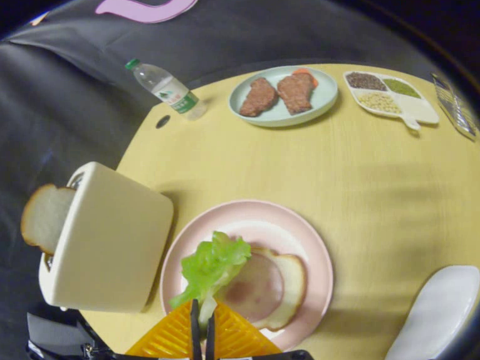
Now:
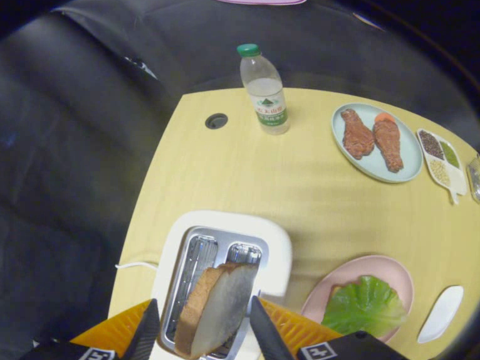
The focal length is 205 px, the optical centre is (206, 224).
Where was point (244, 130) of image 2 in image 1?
[177, 123]
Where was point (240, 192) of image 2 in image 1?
[158, 169]
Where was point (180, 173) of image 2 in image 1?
[132, 164]
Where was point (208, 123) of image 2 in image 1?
[158, 125]
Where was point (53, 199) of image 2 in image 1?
hidden
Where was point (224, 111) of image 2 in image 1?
[169, 113]
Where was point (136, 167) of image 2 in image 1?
hidden
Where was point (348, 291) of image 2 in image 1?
[211, 244]
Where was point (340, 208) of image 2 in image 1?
[227, 164]
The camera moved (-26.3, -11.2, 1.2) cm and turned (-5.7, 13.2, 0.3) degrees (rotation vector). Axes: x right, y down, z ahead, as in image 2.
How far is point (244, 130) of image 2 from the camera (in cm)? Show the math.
Match in image 1: (177, 123)
Lens distortion: too large to triangulate
Estimated depth ~ 40.0 cm
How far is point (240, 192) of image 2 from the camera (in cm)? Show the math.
Match in image 1: (158, 169)
Lens distortion: too large to triangulate
Estimated depth ~ 36.9 cm
